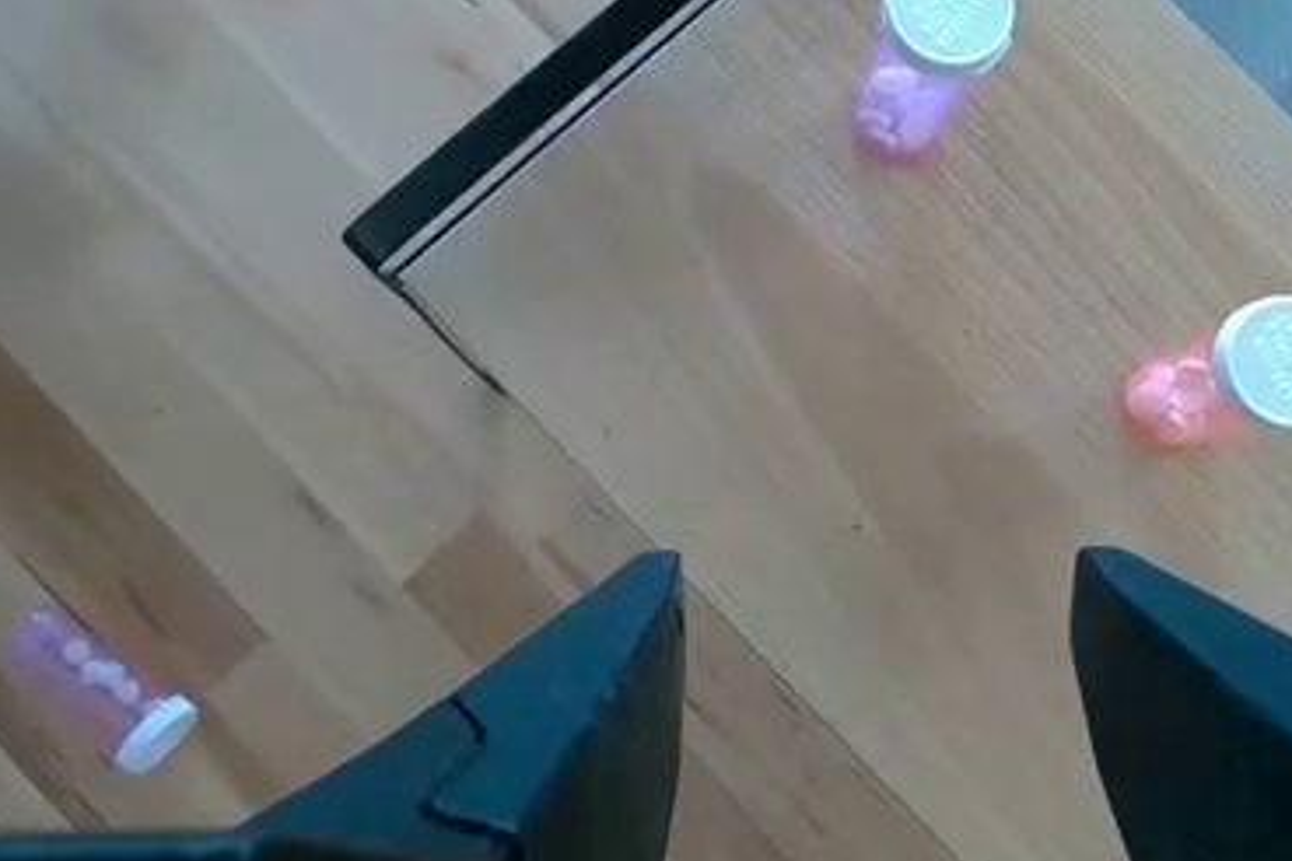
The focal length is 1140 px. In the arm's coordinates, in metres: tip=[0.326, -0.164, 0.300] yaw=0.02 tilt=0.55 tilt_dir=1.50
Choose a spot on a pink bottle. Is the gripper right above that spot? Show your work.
Pink bottle: pixel (926, 43)
Where the gripper would land: (800, 609)
Error right in the picture ≈ 0.021 m
Error up in the picture ≈ 0.112 m
Picture right, in the arm's axes = (cos(yaw), sin(yaw)) = (cos(0.02), sin(0.02)) = (1.000, 0.020)
Picture up, in the arm's axes = (-sin(yaw), cos(yaw)) = (-0.020, 1.000)
Move = error right · picture right + error up · picture up = 0.021 · (1.000, 0.020) + 0.112 · (-0.020, 1.000) = (0.019, 0.112) m
Target = tip + move = (0.326, -0.164) + (0.019, 0.112) = (0.345, -0.052) m
Length of the move = √(0.019² + 0.112²) = 0.114 m
Lined up (within 0.02 m)? 0.114 ≥ 0.02, so no
